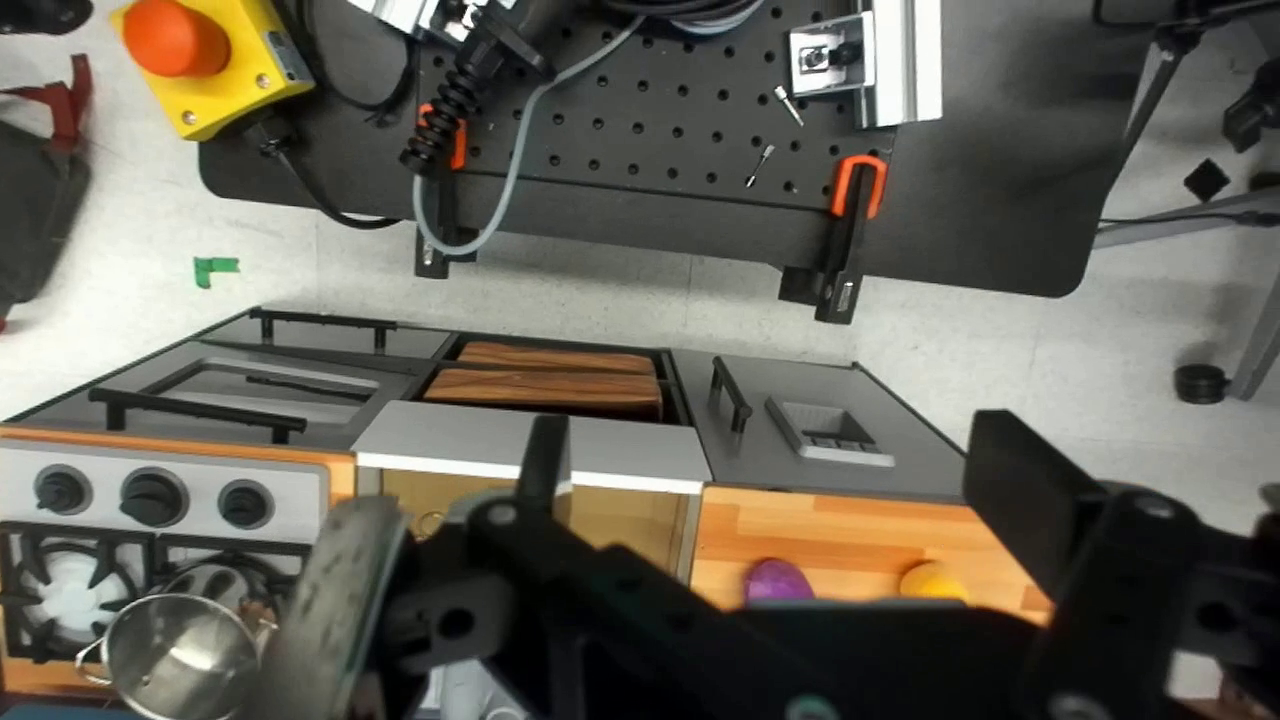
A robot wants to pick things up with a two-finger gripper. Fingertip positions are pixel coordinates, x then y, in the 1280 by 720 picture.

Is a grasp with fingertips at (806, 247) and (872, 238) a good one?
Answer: Yes

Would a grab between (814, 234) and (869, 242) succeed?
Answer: Yes

